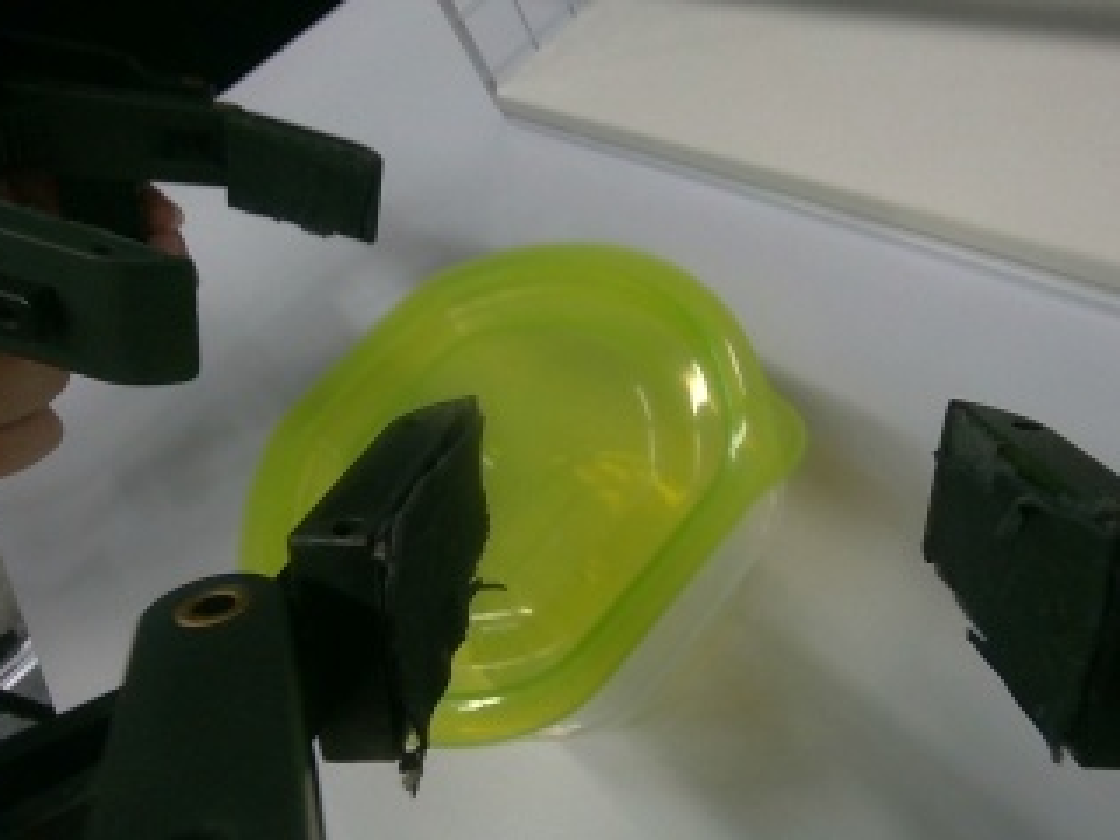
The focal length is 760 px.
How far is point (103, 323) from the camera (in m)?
0.120
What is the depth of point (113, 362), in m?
0.124
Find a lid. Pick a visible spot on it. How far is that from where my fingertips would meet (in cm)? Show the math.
Where the fingertips would meet: at (692, 463), depth: about 11.2 cm
Lid: at (530, 463), depth: about 15.0 cm
Forward = object depth - fingertip depth = 15.0 - 11.2 = 3.8 cm
Right of the fingertips: about -2.9 cm
Down from the fingertips: about 0.2 cm
Distance = sqrt(forward^2 + right^2 + down^2) = sqrt(3.8^2 + (-2.9)^2 + 0.2^2) = 4.8 cm
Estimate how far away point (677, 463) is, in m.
0.135
